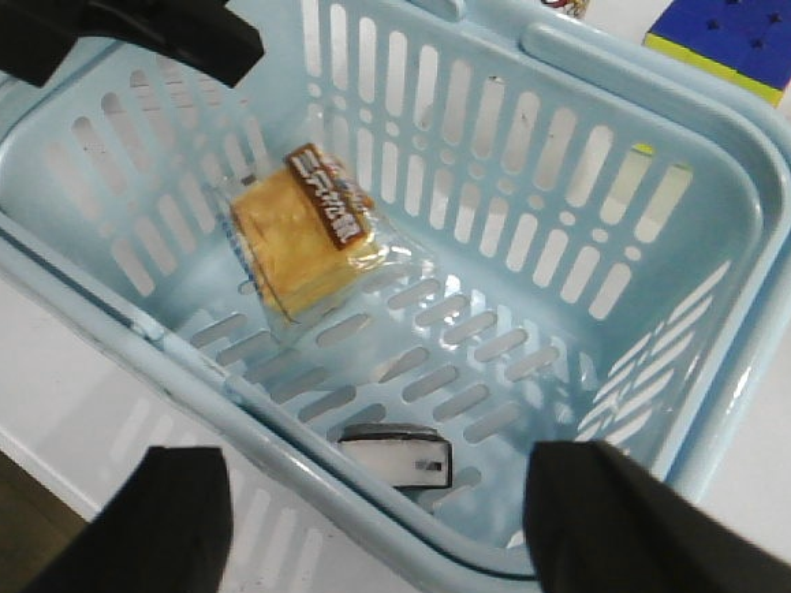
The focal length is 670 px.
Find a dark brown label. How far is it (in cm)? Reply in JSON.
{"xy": [342, 204], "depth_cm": 40.1}
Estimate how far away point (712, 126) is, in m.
0.279
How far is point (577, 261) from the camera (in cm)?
38.5
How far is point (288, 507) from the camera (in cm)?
38.6
